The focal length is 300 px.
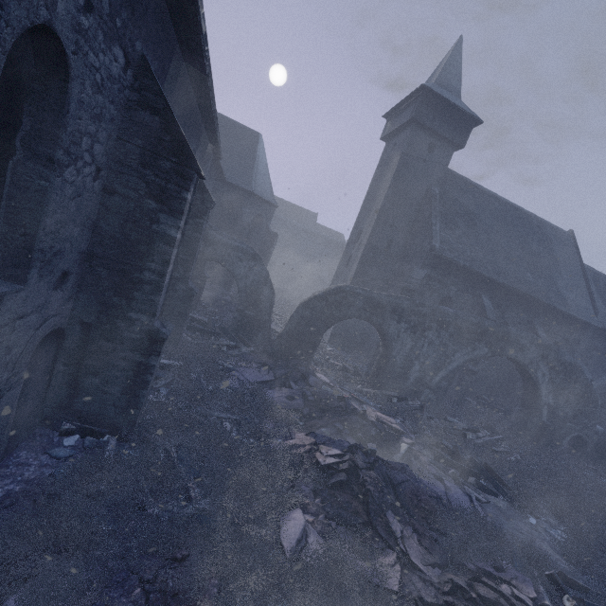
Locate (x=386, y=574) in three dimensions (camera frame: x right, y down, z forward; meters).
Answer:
(1.23, 3.99, 4.46)

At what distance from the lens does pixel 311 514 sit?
533 centimetres

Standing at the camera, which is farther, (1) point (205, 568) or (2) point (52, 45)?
(1) point (205, 568)

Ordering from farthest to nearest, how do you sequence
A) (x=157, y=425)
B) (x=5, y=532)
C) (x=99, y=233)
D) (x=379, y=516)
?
(x=157, y=425) → (x=379, y=516) → (x=99, y=233) → (x=5, y=532)

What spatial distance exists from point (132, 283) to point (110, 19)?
11.2 feet

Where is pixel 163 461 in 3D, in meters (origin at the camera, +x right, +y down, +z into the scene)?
(-2.23, 2.53, 4.83)

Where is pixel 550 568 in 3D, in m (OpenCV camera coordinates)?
(5.09, 5.46, 6.23)

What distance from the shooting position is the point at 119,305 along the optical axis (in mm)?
5098

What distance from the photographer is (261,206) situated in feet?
74.2

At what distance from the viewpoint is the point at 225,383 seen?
8711 millimetres

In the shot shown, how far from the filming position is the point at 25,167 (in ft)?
11.0

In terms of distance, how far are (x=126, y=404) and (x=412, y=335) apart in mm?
10337

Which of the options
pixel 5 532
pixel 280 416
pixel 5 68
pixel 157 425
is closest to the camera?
pixel 5 68

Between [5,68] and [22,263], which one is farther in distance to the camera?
[22,263]

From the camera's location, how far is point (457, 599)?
13.9 feet

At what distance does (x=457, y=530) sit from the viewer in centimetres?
627

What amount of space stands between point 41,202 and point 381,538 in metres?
6.86

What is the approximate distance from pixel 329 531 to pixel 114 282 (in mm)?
5483

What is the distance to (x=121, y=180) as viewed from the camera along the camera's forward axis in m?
4.70

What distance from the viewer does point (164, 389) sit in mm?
7547

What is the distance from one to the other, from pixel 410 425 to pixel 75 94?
12.1 metres

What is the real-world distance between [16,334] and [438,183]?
785 inches

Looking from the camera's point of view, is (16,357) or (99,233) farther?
(99,233)
